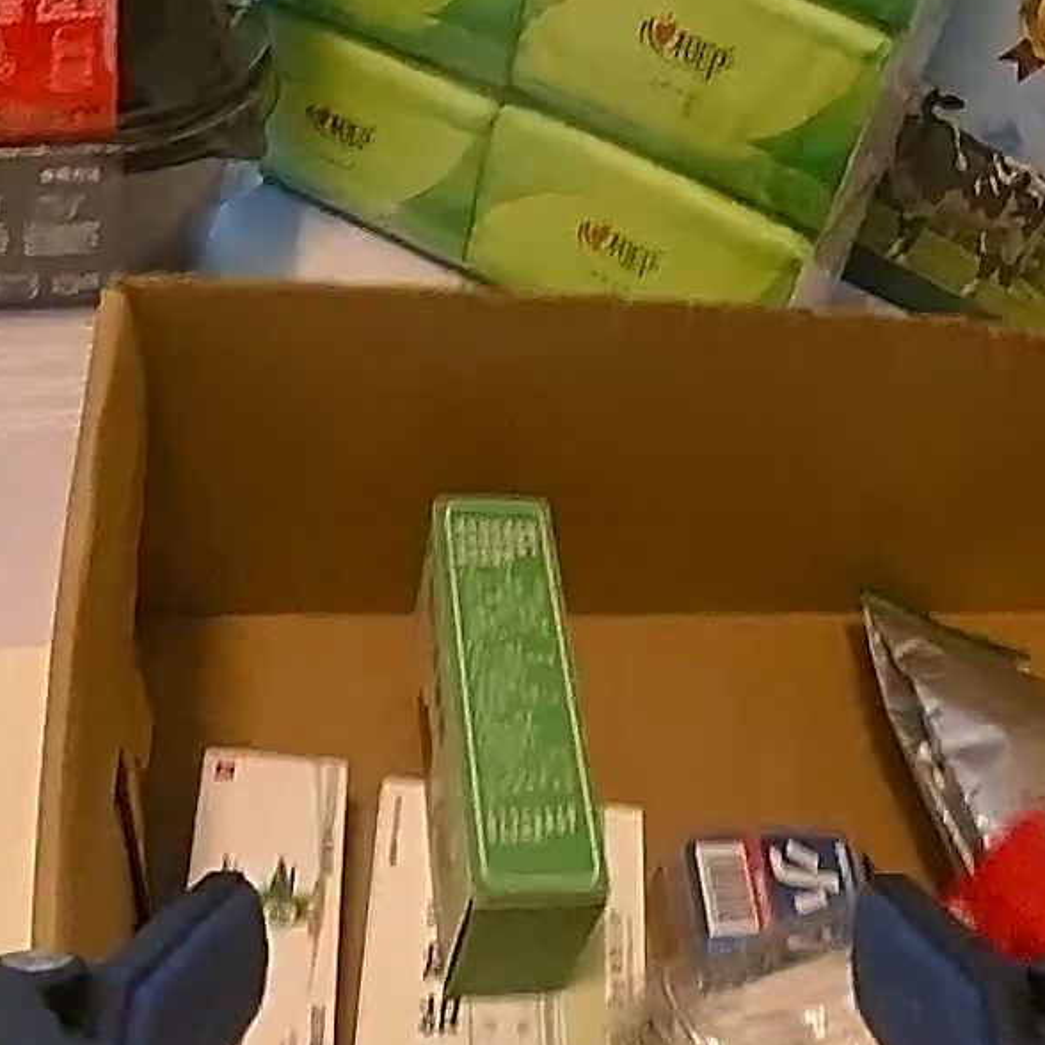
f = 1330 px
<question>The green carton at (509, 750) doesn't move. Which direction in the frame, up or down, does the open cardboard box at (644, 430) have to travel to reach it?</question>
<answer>down</answer>
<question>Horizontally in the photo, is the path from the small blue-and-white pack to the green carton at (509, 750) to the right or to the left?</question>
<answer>left</answer>
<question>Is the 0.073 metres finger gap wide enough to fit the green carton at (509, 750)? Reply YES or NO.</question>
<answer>YES.</answer>
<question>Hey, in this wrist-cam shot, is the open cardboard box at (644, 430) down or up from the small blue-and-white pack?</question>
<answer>up</answer>
